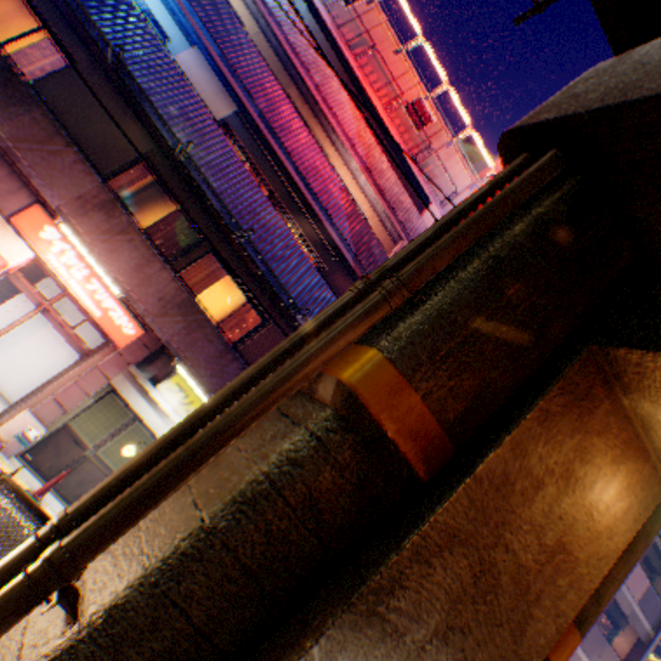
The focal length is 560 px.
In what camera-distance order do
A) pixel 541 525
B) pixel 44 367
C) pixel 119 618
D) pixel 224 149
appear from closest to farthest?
pixel 119 618 < pixel 541 525 < pixel 224 149 < pixel 44 367

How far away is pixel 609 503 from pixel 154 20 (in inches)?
731

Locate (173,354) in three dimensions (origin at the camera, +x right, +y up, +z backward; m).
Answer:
(-4.12, -0.58, -16.19)

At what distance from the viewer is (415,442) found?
3.87m

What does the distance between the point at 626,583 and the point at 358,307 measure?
2499 cm

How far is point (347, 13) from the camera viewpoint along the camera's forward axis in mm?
23301

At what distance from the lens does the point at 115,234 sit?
1451 centimetres

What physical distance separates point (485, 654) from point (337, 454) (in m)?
1.69

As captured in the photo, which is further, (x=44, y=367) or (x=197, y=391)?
(x=44, y=367)

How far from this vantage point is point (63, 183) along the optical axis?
14.0 meters

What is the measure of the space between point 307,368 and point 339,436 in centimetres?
52

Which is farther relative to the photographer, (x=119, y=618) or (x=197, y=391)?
(x=197, y=391)

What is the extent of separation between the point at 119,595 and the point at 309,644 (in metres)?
1.12

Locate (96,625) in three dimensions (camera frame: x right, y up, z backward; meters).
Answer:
(-1.25, -1.61, -3.48)

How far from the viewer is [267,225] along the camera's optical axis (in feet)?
53.9

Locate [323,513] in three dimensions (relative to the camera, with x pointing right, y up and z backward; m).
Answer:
(-0.01, -1.16, -3.75)

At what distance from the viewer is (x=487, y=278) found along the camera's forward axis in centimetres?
411

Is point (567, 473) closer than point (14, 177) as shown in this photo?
Yes

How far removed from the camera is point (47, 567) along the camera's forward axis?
356cm

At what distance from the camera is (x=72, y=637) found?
3.49 metres

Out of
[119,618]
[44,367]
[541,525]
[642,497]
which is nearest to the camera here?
[119,618]

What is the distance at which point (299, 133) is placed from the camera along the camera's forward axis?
61.2ft

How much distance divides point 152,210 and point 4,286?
7086 mm
